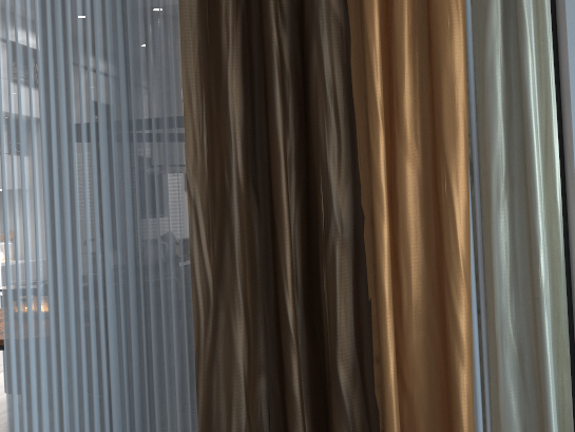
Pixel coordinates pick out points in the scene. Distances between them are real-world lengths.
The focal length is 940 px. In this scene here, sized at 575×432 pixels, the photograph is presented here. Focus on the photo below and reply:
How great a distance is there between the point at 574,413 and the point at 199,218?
3.44ft

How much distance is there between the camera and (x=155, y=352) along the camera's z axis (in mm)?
2230

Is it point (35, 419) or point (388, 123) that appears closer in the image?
point (388, 123)

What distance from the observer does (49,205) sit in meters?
2.29

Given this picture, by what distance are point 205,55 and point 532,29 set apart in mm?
728

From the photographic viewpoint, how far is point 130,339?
2.27 metres

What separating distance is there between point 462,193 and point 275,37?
53 centimetres

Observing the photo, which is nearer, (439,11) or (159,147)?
(439,11)

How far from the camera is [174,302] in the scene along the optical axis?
2219 millimetres

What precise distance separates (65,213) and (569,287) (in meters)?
1.24

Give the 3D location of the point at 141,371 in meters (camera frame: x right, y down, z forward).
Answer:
(-0.35, 0.37, 2.26)

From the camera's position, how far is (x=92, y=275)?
2.27m

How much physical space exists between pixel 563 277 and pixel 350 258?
0.46 meters

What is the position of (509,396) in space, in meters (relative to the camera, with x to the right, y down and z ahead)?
(0.48, 0.39, 2.04)

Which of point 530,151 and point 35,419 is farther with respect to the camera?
point 35,419

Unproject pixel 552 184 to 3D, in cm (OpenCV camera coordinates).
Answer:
(58, -7, 204)

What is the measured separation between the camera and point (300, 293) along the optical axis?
7.01 feet

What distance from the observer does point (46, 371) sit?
7.55 ft

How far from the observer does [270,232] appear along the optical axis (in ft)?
6.92

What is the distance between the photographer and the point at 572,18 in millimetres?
2088

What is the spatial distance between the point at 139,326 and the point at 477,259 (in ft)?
2.68
